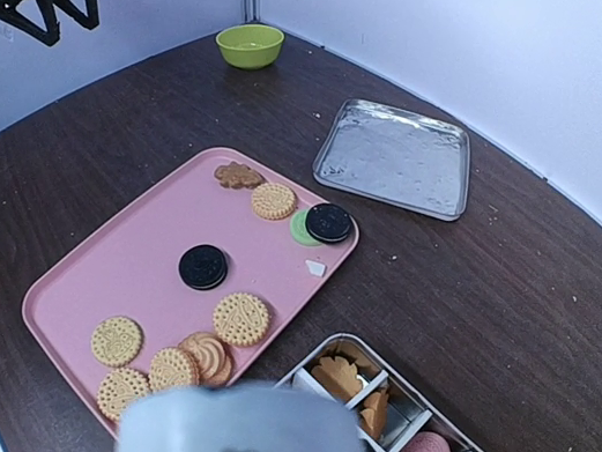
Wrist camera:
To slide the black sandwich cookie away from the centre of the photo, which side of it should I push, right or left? Right.
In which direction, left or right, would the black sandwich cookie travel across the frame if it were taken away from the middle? Left.
